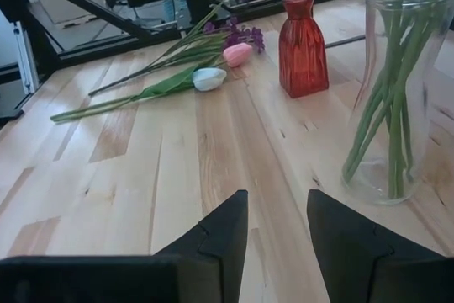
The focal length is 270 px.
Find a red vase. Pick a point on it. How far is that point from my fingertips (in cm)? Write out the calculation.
Where the fingertips would meet: at (278, 199), depth ≈ 10.9 cm
Red vase: at (303, 50), depth ≈ 31.9 cm
Forward = object depth − fingertip depth = 31.9 − 10.9 = 21.0 cm
Right of the fingertips ≈ 4.9 cm
Down from the fingertips ≈ -13.8 cm
Total distance = √(forward² + right² + down²) = √(21.0² + 4.9² + (-13.8)²) = 25.6 cm
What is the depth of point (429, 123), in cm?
26.8
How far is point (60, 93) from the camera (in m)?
0.50
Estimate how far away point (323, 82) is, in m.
0.34
